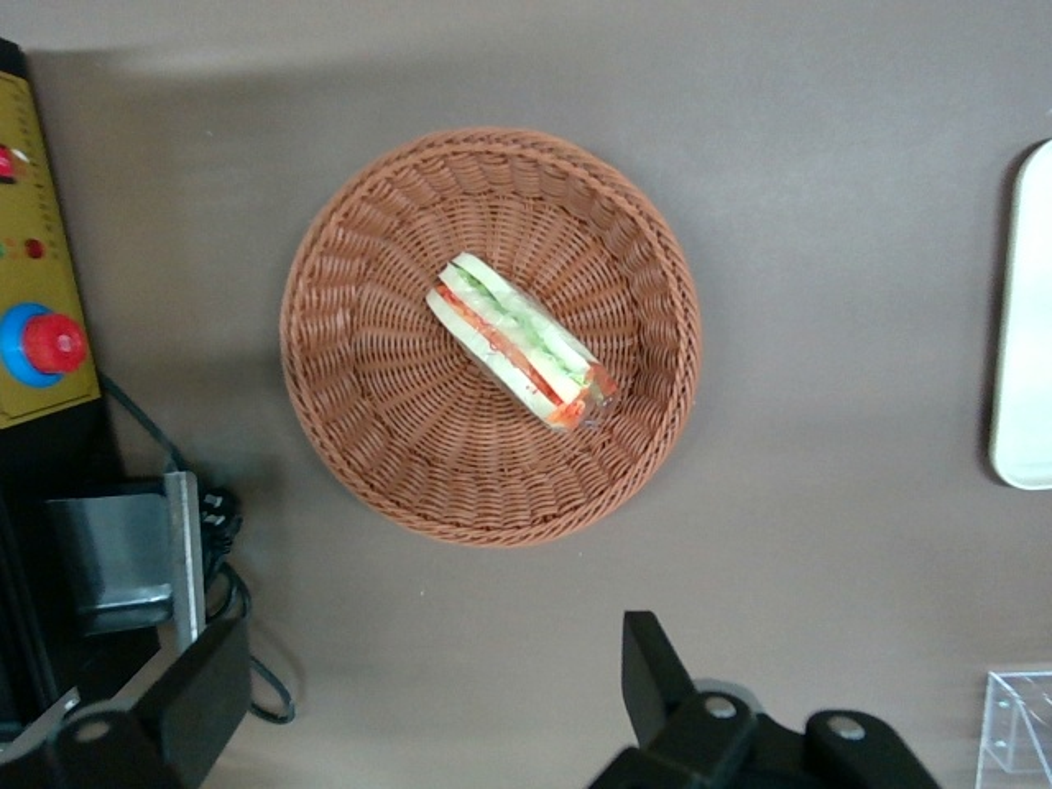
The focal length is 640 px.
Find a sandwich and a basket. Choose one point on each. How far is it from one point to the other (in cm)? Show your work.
Sandwich: at (525, 342), depth: about 39.0 cm
Basket: at (380, 380), depth: about 49.4 cm
Offset in the image plane: about 11.5 cm
Depth offset = 49.4 - 39.0 = 10.4 cm
Straight-line distance = sqrt(offset in the image plane^2 + depth offset^2) = sqrt(11.5^2 + 10.4^2) = 15.5 cm
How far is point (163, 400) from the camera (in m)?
0.52
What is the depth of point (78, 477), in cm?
48.3
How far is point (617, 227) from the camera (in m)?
0.44
